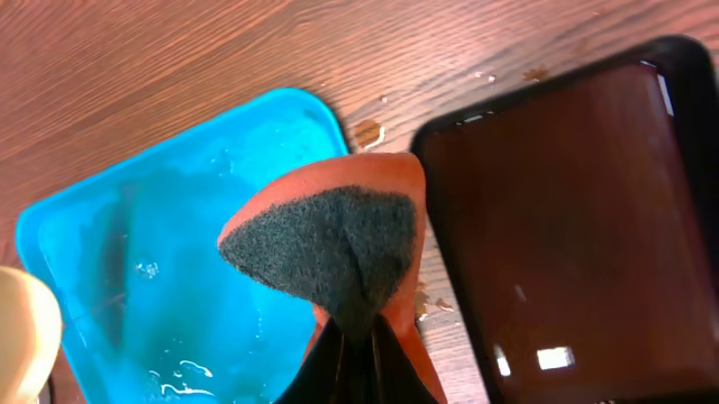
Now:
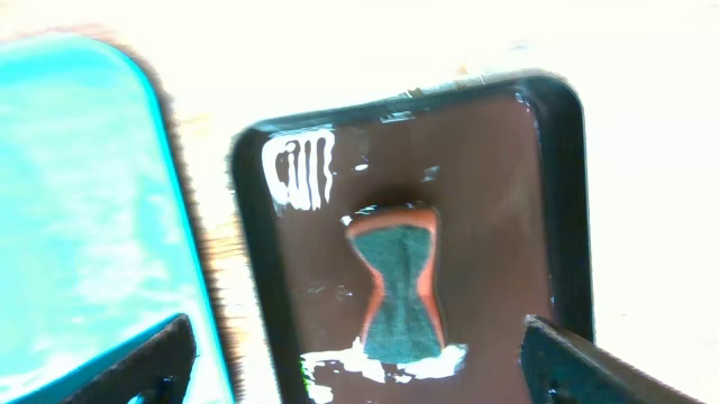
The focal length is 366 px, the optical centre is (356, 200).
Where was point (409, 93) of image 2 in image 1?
[536, 77]
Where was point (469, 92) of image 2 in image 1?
[594, 66]
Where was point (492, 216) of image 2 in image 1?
[630, 166]
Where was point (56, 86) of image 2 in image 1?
[263, 126]
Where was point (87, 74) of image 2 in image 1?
[284, 113]
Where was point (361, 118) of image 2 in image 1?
[500, 106]
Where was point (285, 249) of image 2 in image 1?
[449, 221]
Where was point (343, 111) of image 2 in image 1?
[486, 103]
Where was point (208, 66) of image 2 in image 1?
[372, 90]
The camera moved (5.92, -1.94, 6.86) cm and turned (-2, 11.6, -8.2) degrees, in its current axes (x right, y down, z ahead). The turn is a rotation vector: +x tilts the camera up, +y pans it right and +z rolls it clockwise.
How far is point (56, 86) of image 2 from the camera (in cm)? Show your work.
Match in image 1: (263, 126)
Lens distortion: small
Without the rotation = (263, 126) rotated by (2, -11.6, 8.2) degrees = (192, 87)
Disparity in x = 192 - 56 = 136 px
Pixels from centre = 192 - 356 = -164 px
Depth = (focal length * move right - pixels from centre * move ahead) / disparity = (366 * 5.92 - (-164) * 6.86) / 136 = (2166.72 - (-1125.04)) / 136 = 3291.76 / 136 = 24.2 cm
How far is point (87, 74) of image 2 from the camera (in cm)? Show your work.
Match in image 1: (284, 113)
Lens distortion: small
Without the rotation = (284, 113) rotated by (2, -11.6, 8.2) degrees = (217, 78)
Disparity in x = 217 - 87 = 130 px
Pixels from centre = 217 - 356 = -139 px
Depth = (focal length * move right - pixels from centre * move ahead) / disparity = (366 * 5.92 - (-139) * 6.86) / 130 = (2166.72 - (-953.54)) / 130 = 3120.26 / 130 = 24.0 cm
